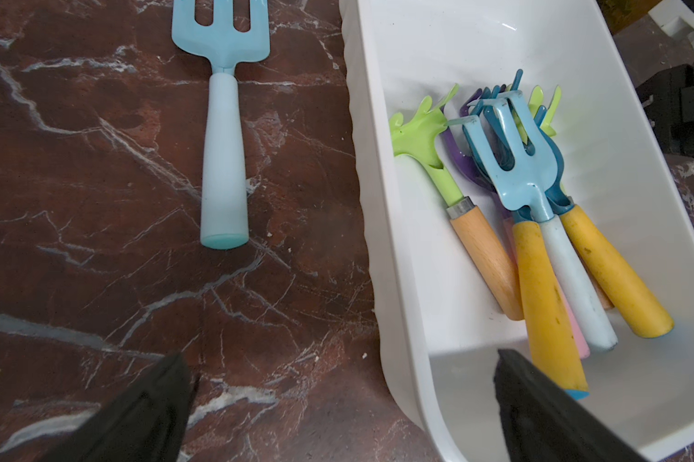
### Figure out the three-component gripper-frame offset to the light blue hand rake. No need to be exact.
8 cm to the left, 8 cm up and 17 cm forward.

### In this image, is the wooden handle near [648, 318] less than 50 cm from the tips of the fingers? Yes or no?
Yes.

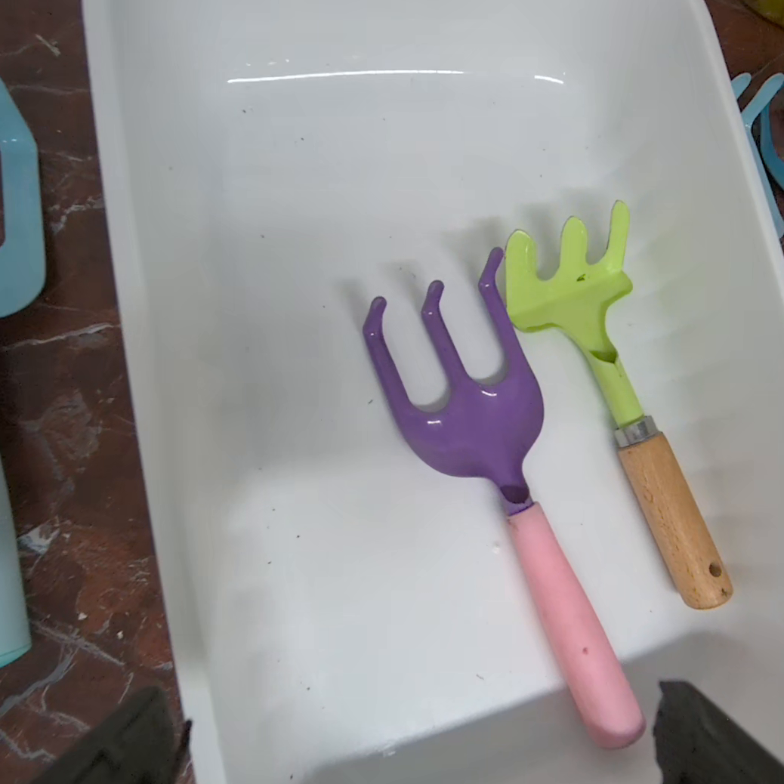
### In this image, is the wooden handle near [654, 473] less than 8 cm from the tips of the fingers? Yes or no?
No.

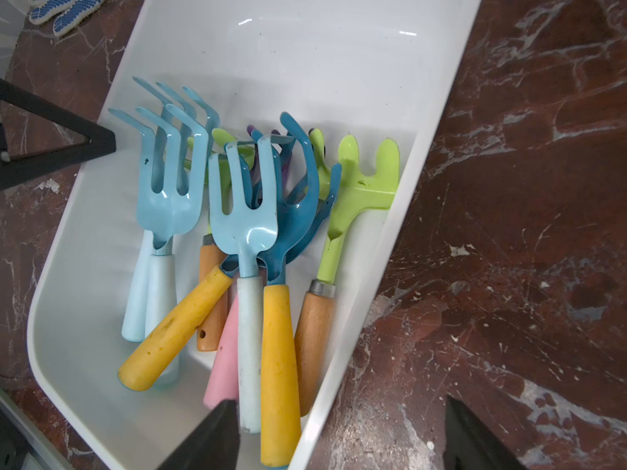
### In this image, is the pink handle near [223, 382] less than 30 cm from the tips of the fingers? Yes or no?
Yes.

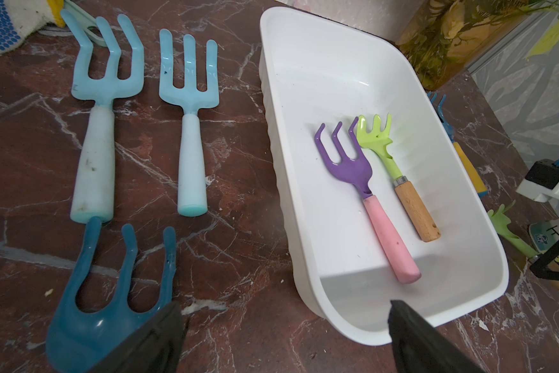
### In this image, is the wooden handle near [414, 206] less than 40 cm from the tips of the fingers? Yes or no?
Yes.

